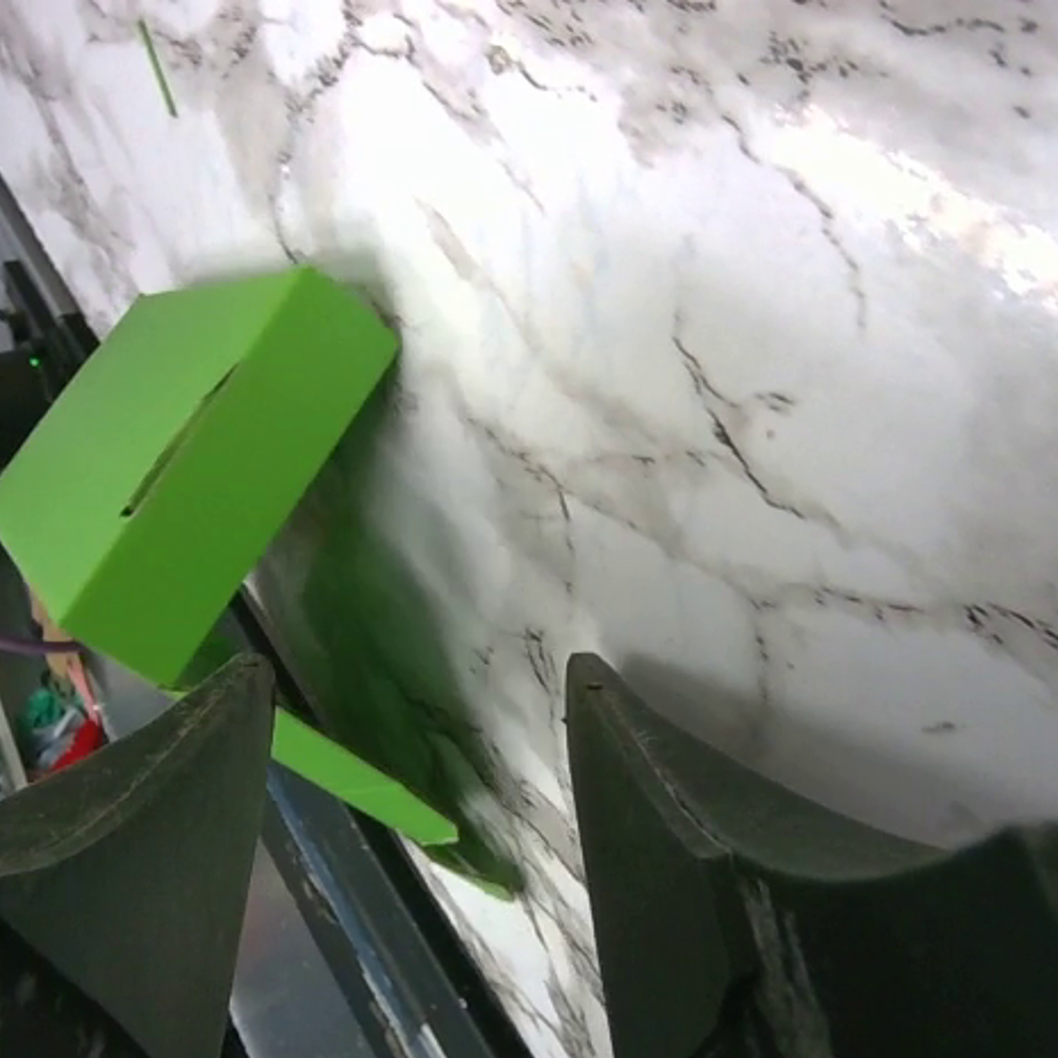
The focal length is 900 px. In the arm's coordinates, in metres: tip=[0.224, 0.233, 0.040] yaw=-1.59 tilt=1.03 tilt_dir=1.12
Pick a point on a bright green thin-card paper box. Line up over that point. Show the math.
Bright green thin-card paper box: pixel (158, 478)
Going straight down, the gripper lands at: (552, 615)
Gap right in the picture ≈ -0.048 m
Gap up in the picture ≈ 0.023 m
Picture right, in the arm's axes = (cos(yaw), sin(yaw)) = (cos(-1.59), sin(-1.59)) = (-0.019, -1.000)
Picture up, in the arm's axes = (-sin(yaw), cos(yaw)) = (1.000, -0.019)
Move = gap right · picture right + gap up · picture up = -0.048 · (-0.019, -1.000) + 0.023 · (1.000, -0.019) = (0.024, 0.048) m
New position = tip + move = (0.224, 0.233) + (0.024, 0.048) = (0.248, 0.281) m
Distance to move = √(0.024² + 0.048²) = 0.054 m
Lined up before the move (within 0.02 m)? 0.054 ≥ 0.02, so no
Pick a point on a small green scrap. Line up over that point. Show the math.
Small green scrap: pixel (146, 39)
Going straight down, the gripper lands at: (552, 615)
Gap right in the picture ≈ -0.178 m
Gap up in the picture ≈ 0.096 m
Picture right, in the arm's axes = (cos(yaw), sin(yaw)) = (cos(-1.59), sin(-1.59)) = (-0.019, -1.000)
Picture up, in the arm's axes = (-sin(yaw), cos(yaw)) = (1.000, -0.019)
Move = gap right · picture right + gap up · picture up = -0.178 · (-0.019, -1.000) + 0.096 · (1.000, -0.019) = (0.099, 0.176) m
New position = tip + move = (0.224, 0.233) + (0.099, 0.176) = (0.323, 0.409) m
Distance to move = √(0.099² + 0.176²) = 0.202 m
Lined up before the move (within 0.02 m)? 0.202 ≥ 0.02, so no
